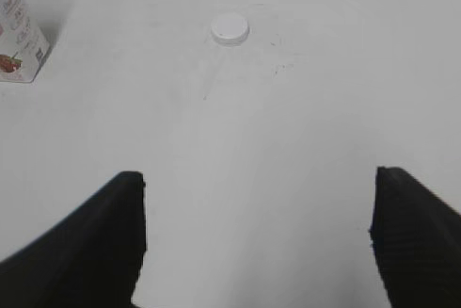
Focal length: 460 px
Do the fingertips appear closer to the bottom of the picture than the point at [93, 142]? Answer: Yes.
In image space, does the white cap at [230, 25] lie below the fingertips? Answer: No.
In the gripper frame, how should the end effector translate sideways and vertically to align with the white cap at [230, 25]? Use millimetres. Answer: To center the white cap at [230, 25] on the tool axis, the gripper moves 25mm left and 50mm down.
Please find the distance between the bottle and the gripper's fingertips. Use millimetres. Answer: The distance from the fingertips to the bottle is 380mm.
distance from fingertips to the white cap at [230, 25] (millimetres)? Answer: The separation between the fingertips and the white cap at [230, 25] measures 384mm.
